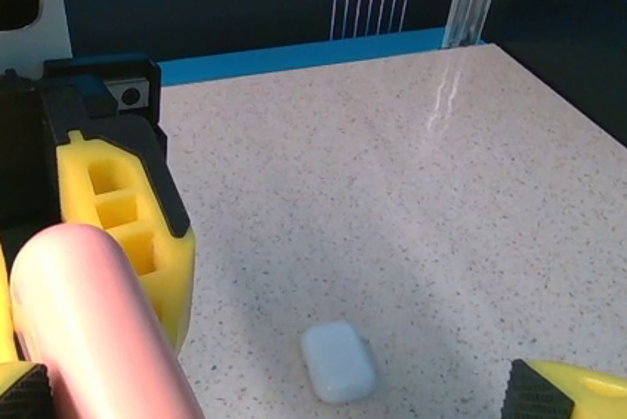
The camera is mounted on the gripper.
Prompt: Counting pixel columns from the left edge, does the salmon-pink pebble-shaped charging case at [108, 384] come after the middle column?
Response: No

Prompt: Where should a highlight box go to cover the salmon-pink pebble-shaped charging case at [108, 384], left or right?
Response: Left

